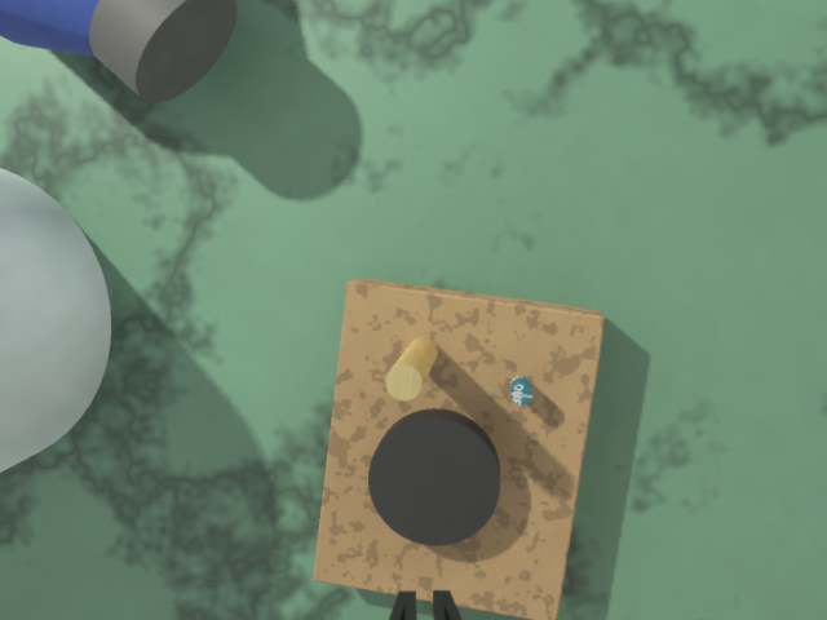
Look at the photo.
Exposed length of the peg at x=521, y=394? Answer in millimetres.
9 mm
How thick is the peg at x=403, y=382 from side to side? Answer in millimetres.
7 mm
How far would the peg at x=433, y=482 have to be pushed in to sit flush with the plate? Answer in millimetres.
8 mm
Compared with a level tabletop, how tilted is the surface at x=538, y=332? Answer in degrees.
0 deg
